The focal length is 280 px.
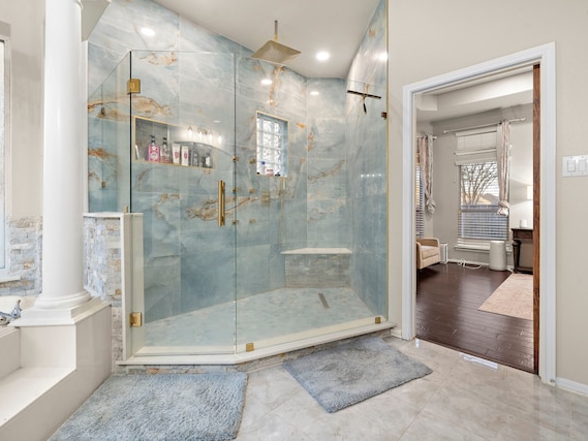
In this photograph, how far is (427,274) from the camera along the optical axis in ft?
15.8

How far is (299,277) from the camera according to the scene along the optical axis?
10.8ft

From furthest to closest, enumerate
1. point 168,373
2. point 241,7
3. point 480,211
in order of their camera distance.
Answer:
point 480,211
point 241,7
point 168,373

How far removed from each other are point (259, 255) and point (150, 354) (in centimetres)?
136

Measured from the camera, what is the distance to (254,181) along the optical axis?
288cm

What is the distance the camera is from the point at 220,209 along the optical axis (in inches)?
96.1

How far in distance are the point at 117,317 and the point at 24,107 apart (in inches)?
66.4

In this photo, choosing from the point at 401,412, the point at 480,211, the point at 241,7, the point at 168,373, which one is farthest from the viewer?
the point at 480,211

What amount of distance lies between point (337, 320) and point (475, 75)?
2128 mm

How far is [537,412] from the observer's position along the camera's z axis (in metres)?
1.46

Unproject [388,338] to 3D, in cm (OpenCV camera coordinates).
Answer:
(78, 98, 233)

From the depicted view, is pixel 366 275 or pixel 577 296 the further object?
pixel 366 275

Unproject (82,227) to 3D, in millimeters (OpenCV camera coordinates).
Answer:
(-1258, 43, 1658)

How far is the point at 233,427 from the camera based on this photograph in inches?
52.3

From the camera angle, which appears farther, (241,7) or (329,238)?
(329,238)

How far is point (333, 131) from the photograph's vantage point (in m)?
3.58

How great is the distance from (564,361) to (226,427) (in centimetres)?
196

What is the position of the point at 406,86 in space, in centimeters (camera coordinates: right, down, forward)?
(92, -109, 228)

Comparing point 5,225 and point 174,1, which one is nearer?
point 5,225

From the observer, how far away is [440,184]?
6012mm

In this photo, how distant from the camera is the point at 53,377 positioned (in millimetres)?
1385

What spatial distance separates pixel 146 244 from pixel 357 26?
10.1ft

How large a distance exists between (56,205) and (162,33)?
2022mm
